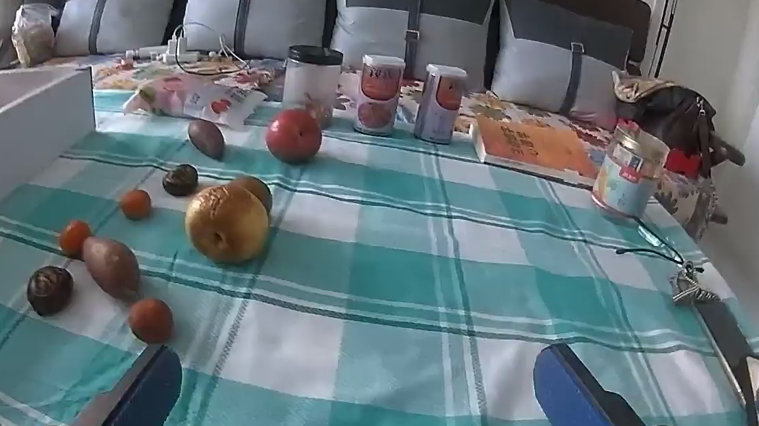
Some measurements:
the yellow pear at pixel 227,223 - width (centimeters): 7
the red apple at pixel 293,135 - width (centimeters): 7
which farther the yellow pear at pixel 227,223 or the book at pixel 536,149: book
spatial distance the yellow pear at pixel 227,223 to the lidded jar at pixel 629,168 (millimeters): 515
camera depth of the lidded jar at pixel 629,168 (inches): 19
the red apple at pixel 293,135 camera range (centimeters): 50
